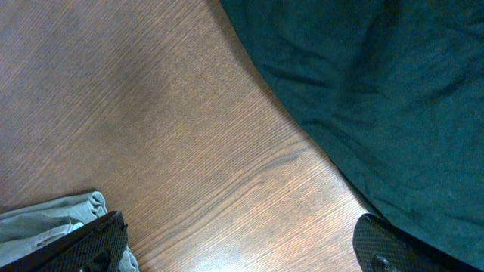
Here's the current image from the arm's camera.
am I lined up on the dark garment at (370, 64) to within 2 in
No.

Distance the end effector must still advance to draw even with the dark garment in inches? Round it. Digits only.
7

